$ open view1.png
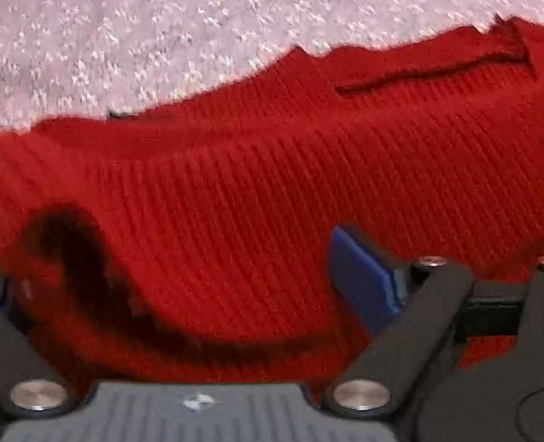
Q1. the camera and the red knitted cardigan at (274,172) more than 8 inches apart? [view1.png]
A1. No

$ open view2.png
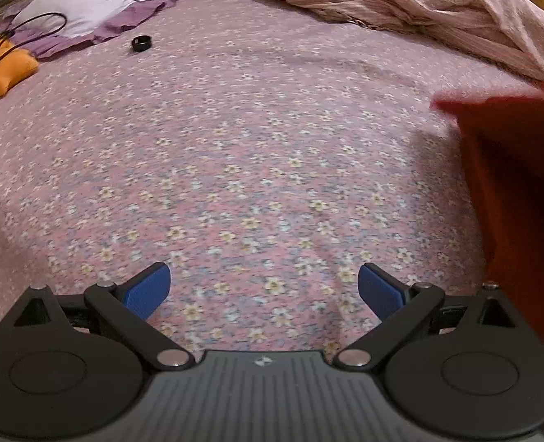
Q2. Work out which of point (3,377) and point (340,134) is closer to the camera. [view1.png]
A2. Point (3,377)

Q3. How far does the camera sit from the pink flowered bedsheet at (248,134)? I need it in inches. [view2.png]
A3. Approx. 10.0 inches

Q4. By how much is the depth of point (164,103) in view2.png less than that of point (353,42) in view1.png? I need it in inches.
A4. 2.0 inches

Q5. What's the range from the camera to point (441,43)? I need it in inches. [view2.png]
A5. Approx. 17.6 inches

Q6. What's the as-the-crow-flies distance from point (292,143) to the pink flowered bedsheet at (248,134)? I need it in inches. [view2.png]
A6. Approx. 1.5 inches

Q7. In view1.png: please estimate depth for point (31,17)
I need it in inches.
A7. Approx. 14.9 inches

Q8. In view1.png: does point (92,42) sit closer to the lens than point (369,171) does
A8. No

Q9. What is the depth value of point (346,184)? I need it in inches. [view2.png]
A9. Approx. 8.9 inches

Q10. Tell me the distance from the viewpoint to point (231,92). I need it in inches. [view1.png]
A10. Approx. 11.1 inches

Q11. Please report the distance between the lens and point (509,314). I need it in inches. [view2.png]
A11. Approx. 2.7 inches

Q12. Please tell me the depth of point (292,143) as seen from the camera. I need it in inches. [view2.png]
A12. Approx. 9.9 inches

